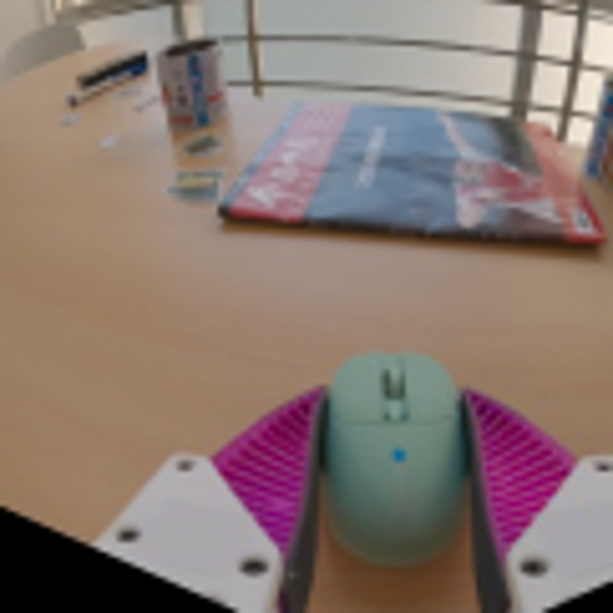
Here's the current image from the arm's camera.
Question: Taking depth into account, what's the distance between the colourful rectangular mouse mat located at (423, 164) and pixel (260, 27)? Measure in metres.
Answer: ~1.621 m.

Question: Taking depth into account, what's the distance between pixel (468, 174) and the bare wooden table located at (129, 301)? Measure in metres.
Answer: ~0.269 m.

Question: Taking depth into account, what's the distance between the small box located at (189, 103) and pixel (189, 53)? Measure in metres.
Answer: ~0.056 m.

